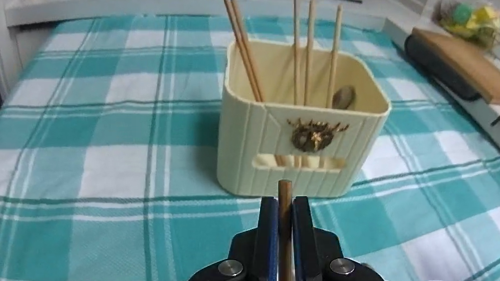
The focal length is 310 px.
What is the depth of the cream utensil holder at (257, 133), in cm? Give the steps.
Physical span ≈ 14.9 cm
Edges: (220, 115), (380, 130)
Span in pixels = √((380 − 220)² + (130 − 115)²) = 161 px
Distance from the camera = focal length × physical span ÷ span in pixels = 310 × 14.9 ÷ 161 = 28.7 cm
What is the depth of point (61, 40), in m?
0.49
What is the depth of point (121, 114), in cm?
37.7
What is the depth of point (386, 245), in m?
0.31
